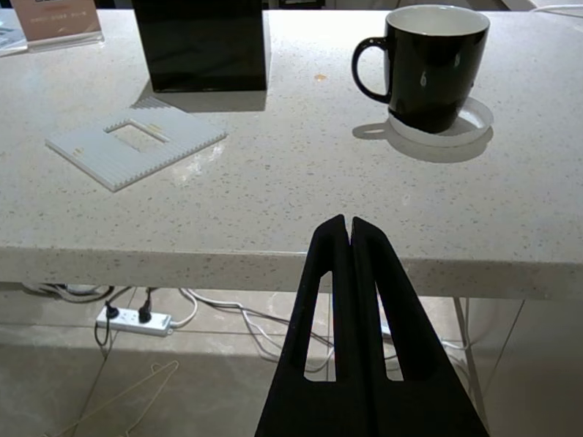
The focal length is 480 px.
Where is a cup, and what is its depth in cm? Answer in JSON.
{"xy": [432, 42], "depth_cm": 40.4}
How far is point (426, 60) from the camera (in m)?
0.417
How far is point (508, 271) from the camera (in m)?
0.348
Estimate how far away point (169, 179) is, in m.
0.419
